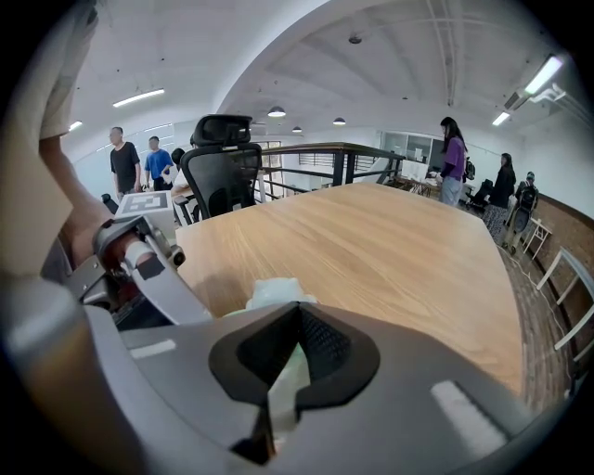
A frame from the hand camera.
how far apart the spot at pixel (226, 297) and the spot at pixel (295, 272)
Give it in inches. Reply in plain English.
Estimated: 4.7 inches.

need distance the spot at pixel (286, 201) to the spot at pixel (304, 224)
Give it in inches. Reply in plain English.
About 8.0 inches, straight-line.

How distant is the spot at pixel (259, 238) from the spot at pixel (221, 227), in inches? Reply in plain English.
My estimate is 5.8 inches.

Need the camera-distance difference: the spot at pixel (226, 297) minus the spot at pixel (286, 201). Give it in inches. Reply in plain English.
Estimated -13.7 inches.

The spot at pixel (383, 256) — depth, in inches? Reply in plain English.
Close to 10.3 inches.

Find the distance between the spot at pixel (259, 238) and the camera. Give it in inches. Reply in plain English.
I'd estimate 12.8 inches.

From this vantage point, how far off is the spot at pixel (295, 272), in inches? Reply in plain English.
The spot at pixel (295, 272) sits about 9.4 inches away.

